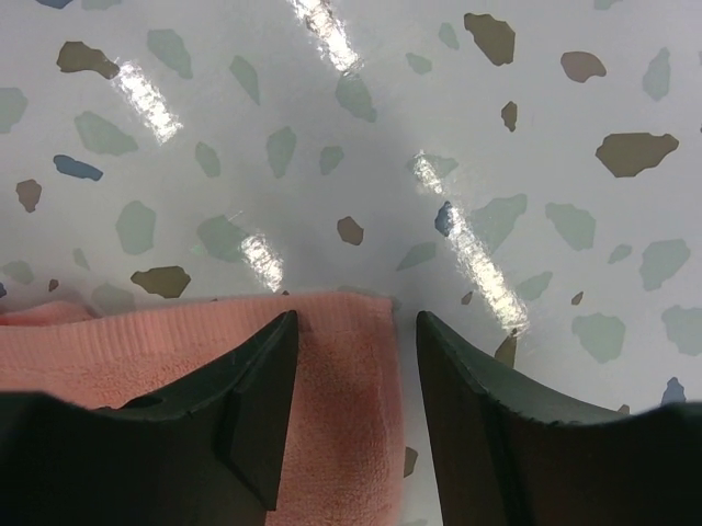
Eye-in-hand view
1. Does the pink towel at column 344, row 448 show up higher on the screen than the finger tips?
no
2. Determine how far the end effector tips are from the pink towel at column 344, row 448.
5.0 cm
